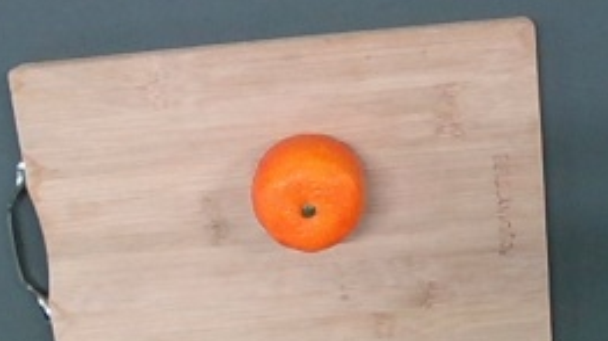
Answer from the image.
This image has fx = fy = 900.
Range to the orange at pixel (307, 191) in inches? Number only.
20.4
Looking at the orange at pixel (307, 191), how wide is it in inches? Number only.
2.7
